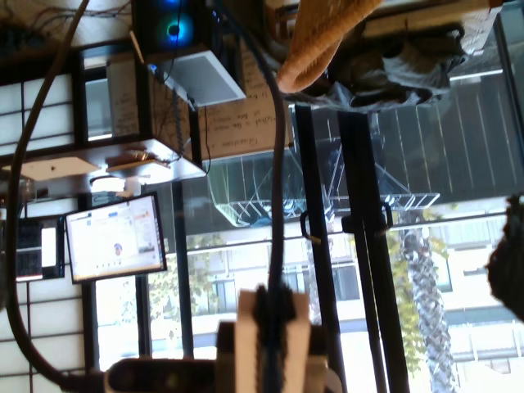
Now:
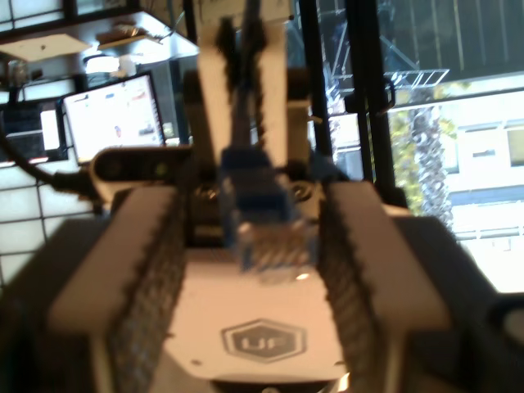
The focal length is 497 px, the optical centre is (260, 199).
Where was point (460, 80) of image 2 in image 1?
[449, 202]
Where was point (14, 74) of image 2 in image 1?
[21, 192]
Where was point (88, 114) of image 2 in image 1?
[89, 232]
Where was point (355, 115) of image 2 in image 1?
[352, 235]
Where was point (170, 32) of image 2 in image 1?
[178, 157]
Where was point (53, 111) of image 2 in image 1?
[54, 229]
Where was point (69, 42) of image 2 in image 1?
[78, 164]
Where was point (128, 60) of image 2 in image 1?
[134, 181]
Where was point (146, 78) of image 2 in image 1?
[150, 198]
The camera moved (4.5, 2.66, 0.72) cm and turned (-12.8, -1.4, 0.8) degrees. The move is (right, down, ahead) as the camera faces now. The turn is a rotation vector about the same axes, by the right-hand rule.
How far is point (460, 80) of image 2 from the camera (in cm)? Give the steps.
Match in image 1: (449, 202)
Lens distortion: small
With the camera's turn undone = (449, 202) rotated by (12.8, 1.4, -0.8) degrees = (467, 86)
Shift in x = 467 - 460 = 7 px, too small to triangulate
Depth by eye ≈ 270.9 cm
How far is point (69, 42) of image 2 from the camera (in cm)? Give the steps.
Match in image 1: (78, 164)
Lens distortion: small
With the camera's turn undone = (78, 164) rotated by (12.8, 1.4, -0.8) degrees = (83, 52)
Shift in x = 83 - 69 = 14 px
Pixels from centre = 83 - 260 = -177 px
Depth = (focal length × move right - pixels from centre × move ahead) / shift = (497 × 4.5 - (-177) × 0.72) / 14 = (2236.5 - (-127.44)) / 14 = 2363.94 / 14 = 168.9 cm
